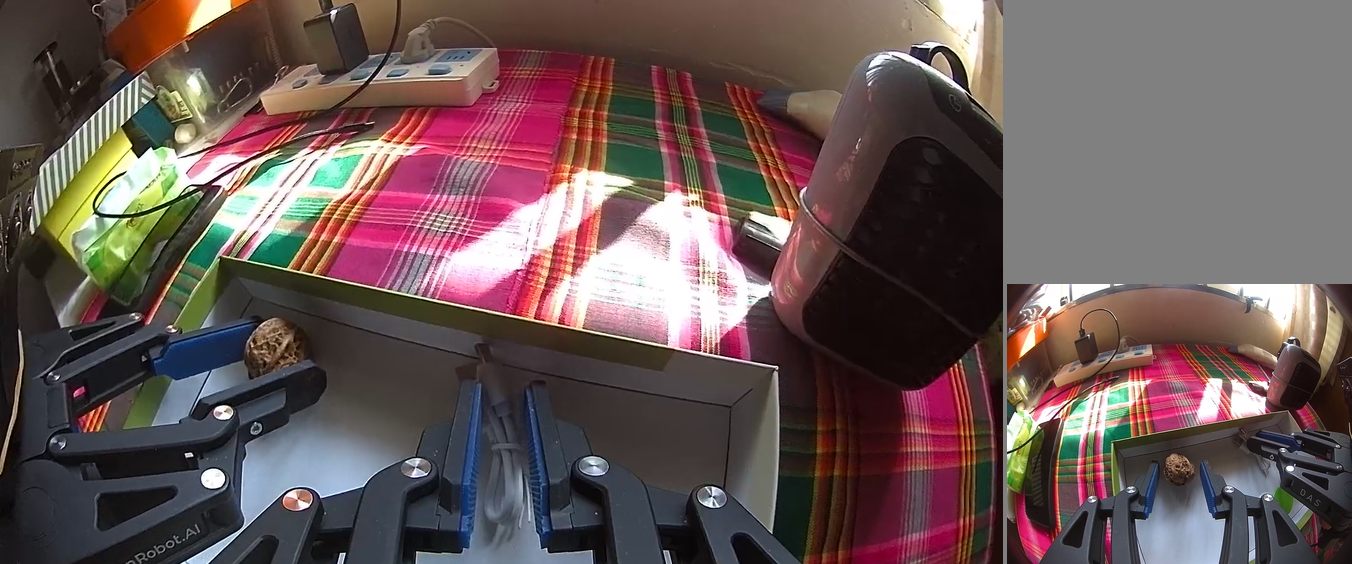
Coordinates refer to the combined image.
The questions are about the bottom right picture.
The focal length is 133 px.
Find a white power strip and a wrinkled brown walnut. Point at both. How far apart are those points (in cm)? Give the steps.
White power strip: at (1129, 362), depth ≈ 23.2 cm
Wrinkled brown walnut: at (1179, 472), depth ≈ 10.5 cm
Gap across the image ≈ 20.2 cm
Depth gap = 23.2 − 10.5 = 12.7 cm
Total distance = √(gap across the image² + depth gap²) = √(20.2² + 12.7²) = 23.9 cm
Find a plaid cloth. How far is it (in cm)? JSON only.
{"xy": [1179, 396], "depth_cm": 19.9}
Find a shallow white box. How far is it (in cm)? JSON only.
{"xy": [1158, 442], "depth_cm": 12.6}
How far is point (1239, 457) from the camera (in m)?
0.14
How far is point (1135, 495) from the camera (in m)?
0.07
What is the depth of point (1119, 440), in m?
0.11
